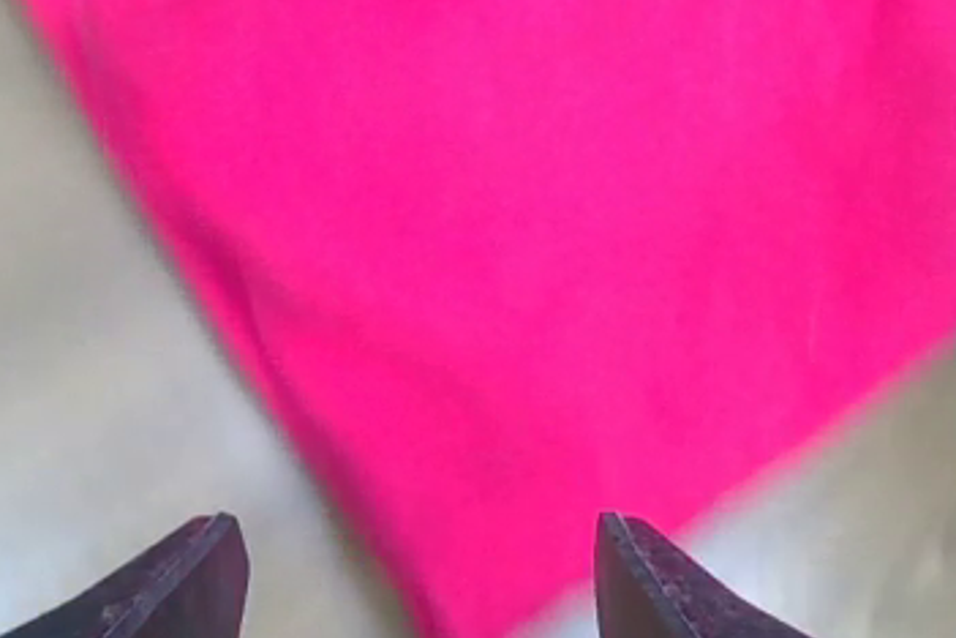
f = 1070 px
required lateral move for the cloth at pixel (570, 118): Right
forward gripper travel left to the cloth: 18.2 centimetres
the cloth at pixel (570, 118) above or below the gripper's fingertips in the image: Above
